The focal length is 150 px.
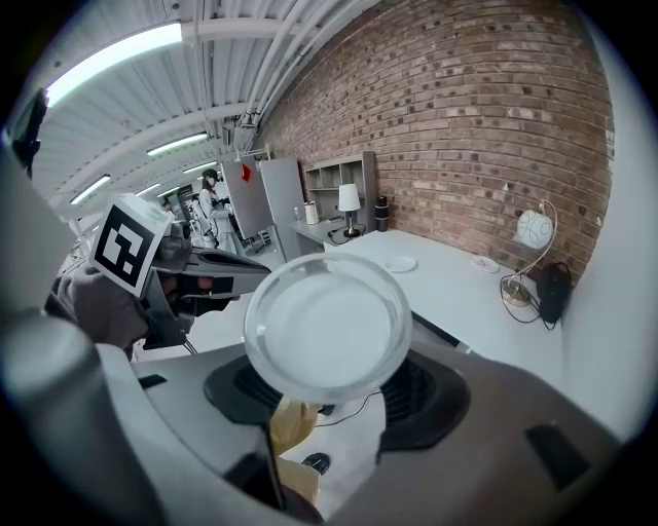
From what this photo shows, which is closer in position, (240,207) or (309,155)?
(240,207)

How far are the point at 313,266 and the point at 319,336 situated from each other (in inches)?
1.29

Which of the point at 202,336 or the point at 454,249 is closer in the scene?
the point at 454,249

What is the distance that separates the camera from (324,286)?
0.234 feet

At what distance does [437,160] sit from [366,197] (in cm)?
53.2

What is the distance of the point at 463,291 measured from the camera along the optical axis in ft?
1.713

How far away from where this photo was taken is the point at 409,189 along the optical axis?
903 millimetres

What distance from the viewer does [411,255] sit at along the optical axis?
795 mm

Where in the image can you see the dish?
(400, 264)

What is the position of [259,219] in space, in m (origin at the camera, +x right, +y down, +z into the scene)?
(-0.869, -0.525, 1.719)

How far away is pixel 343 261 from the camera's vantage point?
7.6 centimetres

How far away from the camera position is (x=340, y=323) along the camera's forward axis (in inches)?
2.50

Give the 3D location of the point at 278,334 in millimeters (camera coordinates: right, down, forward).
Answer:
(-23, 31, 62)

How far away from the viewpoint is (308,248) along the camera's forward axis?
1.793 metres

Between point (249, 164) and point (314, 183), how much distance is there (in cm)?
76.3

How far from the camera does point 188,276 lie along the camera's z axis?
0.120 metres

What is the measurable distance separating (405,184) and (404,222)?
10.47 inches

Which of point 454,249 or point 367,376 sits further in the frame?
point 454,249
